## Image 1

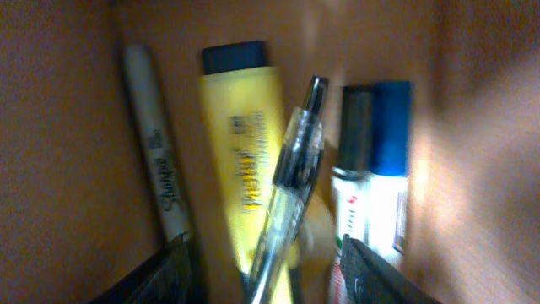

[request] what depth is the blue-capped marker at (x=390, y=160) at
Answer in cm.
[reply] 11.0 centimetres, roughly.
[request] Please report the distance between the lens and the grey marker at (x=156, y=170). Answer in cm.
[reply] Around 11.5 centimetres.
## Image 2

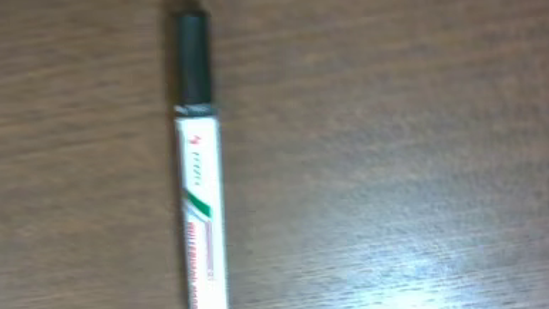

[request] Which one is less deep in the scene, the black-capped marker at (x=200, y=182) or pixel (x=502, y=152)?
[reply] Looks like the black-capped marker at (x=200, y=182).
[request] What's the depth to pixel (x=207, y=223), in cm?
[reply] Approximately 18.1 centimetres.
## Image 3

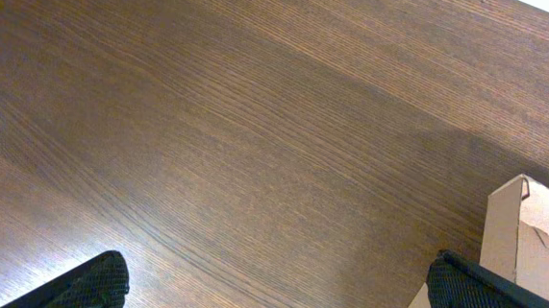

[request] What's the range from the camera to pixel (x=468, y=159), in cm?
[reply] The depth is 32.0 centimetres.
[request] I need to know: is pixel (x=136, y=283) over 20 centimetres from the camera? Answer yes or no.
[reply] Yes
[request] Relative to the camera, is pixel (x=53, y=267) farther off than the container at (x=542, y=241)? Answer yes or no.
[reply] Yes
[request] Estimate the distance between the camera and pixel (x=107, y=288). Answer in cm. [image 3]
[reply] Looks like 8.5 centimetres.
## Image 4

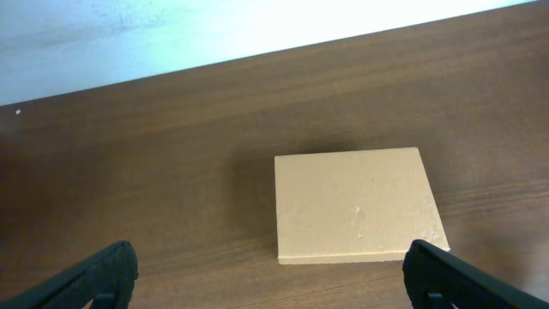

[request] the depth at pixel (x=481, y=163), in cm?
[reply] It's 46.8 centimetres away.
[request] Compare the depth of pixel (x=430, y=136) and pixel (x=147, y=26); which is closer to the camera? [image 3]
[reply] Pixel (x=430, y=136), I think.
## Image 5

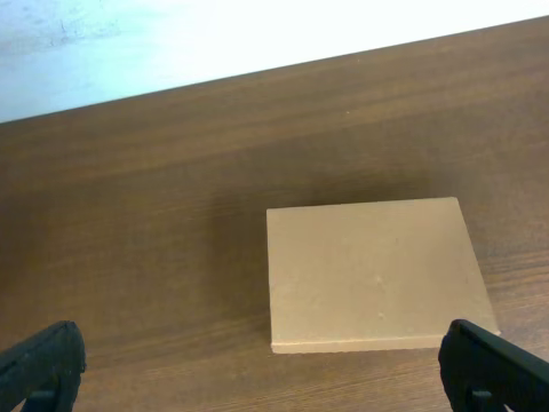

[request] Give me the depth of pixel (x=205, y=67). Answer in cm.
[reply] That's 60.2 centimetres.
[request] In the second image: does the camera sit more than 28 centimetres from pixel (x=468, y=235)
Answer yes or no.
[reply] No
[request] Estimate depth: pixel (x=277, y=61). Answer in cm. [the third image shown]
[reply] The depth is 35.9 centimetres.
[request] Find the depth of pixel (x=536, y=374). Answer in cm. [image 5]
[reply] Close to 6.5 centimetres.
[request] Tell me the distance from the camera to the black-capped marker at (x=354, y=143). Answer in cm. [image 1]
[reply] The depth is 11.1 centimetres.
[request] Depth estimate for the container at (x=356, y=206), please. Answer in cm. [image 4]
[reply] Roughly 34.8 centimetres.
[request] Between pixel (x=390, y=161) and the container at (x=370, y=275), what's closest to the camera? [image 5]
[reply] The container at (x=370, y=275) is in front.
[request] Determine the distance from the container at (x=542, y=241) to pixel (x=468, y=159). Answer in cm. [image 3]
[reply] 10.0 centimetres or so.
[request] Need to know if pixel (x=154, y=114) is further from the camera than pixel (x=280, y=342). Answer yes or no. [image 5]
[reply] Yes
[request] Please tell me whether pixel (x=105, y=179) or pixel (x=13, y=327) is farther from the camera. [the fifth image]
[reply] Pixel (x=105, y=179) is more distant.
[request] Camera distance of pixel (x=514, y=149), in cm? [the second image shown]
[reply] Approximately 20.9 centimetres.
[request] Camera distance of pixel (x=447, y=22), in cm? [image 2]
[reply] About 19.4 centimetres from the camera.
